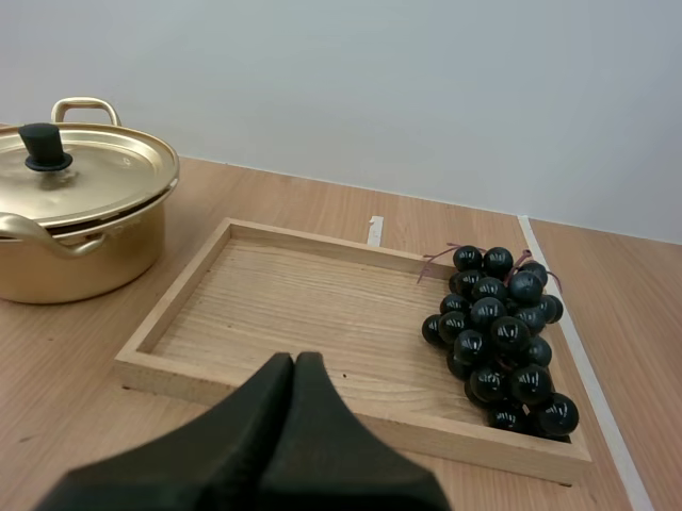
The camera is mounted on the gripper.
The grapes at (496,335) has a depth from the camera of 228 millimetres.
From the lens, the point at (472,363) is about 235 millimetres away.
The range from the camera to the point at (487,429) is 222 millimetres.
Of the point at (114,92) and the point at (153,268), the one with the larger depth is the point at (114,92).
